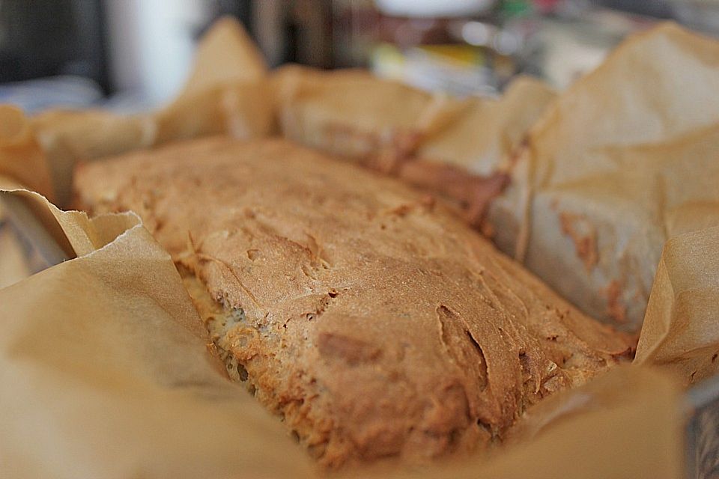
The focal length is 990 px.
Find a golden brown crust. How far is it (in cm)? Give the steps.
Pixel: (357, 296)
Endpoints: (91, 165), (541, 397)
Apparent size = √((541 − 91)² + (397 − 165)²) = 506 px
Real size ≈ 18.0 cm
Depth = focal length × real size ÷ apparent size = 990 × 18.0 ÷ 506 = 35.2 cm
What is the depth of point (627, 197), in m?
0.423
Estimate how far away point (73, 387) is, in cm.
28.2
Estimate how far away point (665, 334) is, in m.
0.312
